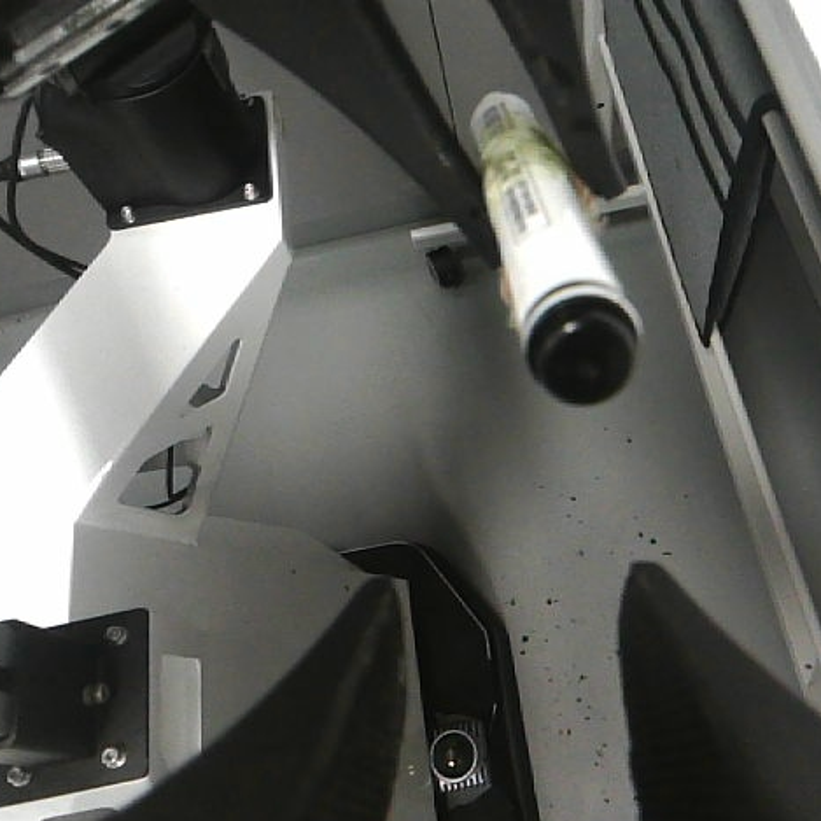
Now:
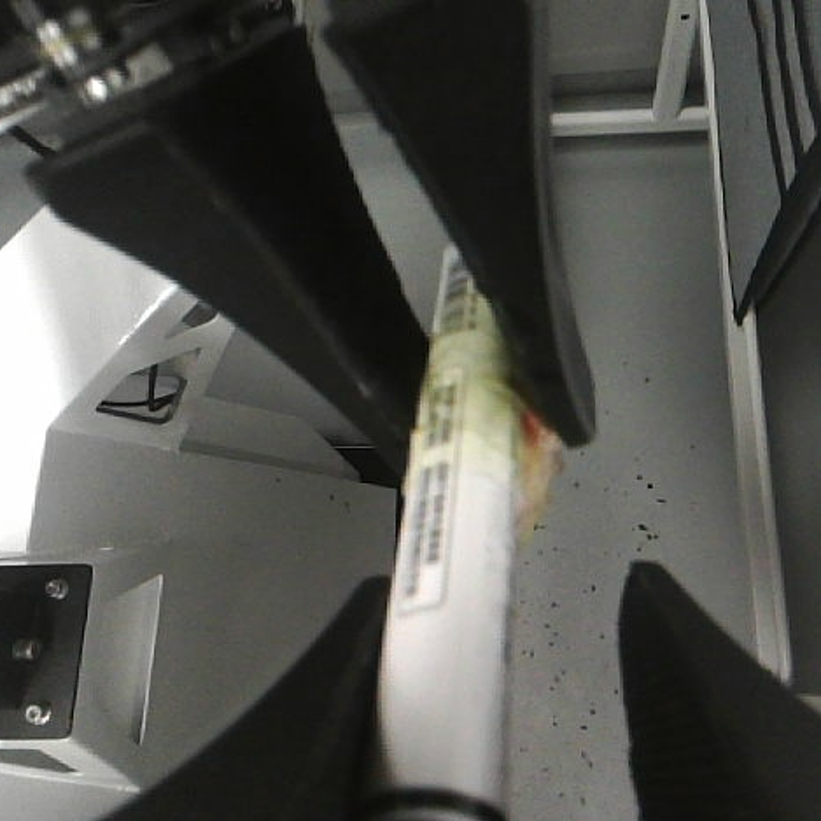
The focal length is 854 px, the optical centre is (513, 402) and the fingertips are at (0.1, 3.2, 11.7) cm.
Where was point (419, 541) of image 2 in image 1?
[518, 211]
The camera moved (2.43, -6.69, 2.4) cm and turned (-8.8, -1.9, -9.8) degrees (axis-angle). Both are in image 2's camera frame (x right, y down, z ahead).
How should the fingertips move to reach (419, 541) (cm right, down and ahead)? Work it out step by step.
Match in image 1: (518, 211)
Lens distortion: small
Without the rotation = (518, 211) rotated by (8.8, 1.9, 9.8) degrees = (593, 74)
Shift in y = 74 - 541 = -467 px
Pixels from centre = 74 - 402 = -328 px
Depth = (focal length * move down - pixels from centre * move ahead) / shift = (854 * (-6.69) - (-328) * 2.4) / (-467) = (-5713.26 - (-787.2)) / (-467) = -4926.06 / (-467) = 10.5 cm
Right of the camera = (x - centre x) * depth / focal length = (419 - 513) * 10.5 / 854 = -1.2 cm
Down from the camera = (y - centre y) * depth / focal length = (541 - 402) * 10.5 / 854 = 1.7 cm
Offset = (right, down, depth) - fingertips = (-1.2, 1.7, 10.5) - (0.1, 3.2, 11.7) = (-1.3, -1.5, -1.2) cm
Is that point where the fingertips would close? no
